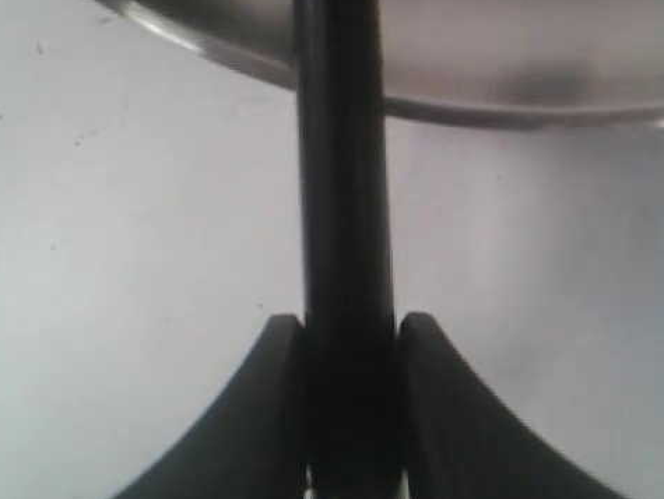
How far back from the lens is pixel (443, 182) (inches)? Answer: 5.1 in
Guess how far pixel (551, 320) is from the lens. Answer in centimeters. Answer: 14.0 cm
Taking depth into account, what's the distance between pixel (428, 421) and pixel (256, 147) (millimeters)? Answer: 70 mm
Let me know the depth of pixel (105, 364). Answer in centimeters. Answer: 16.2 cm
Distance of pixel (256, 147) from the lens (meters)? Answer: 0.133 m
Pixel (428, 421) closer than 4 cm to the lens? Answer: No
